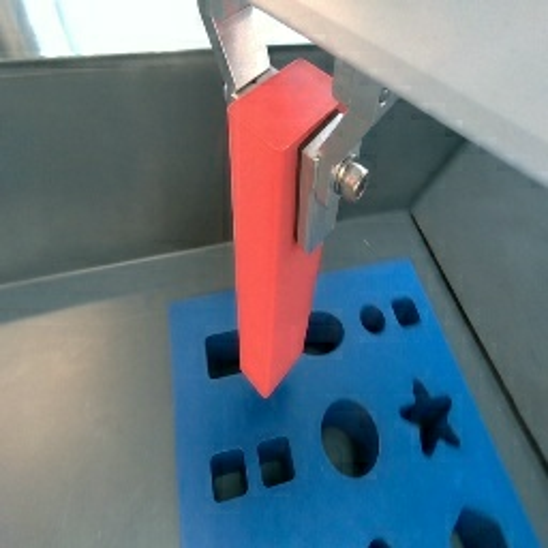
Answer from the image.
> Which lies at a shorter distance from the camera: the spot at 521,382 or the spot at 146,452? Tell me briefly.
The spot at 146,452 is closer to the camera.
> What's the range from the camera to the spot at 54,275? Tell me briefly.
That's 34.1 centimeters.
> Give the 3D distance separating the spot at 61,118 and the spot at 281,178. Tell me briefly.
Approximately 25.0 centimeters.
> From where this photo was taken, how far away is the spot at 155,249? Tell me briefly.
It's 36.0 centimeters away.
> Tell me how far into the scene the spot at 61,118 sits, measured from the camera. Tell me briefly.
27.6 centimeters, roughly.
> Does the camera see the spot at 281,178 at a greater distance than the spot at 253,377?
no
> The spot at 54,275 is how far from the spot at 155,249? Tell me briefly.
Just about 10.2 centimeters.
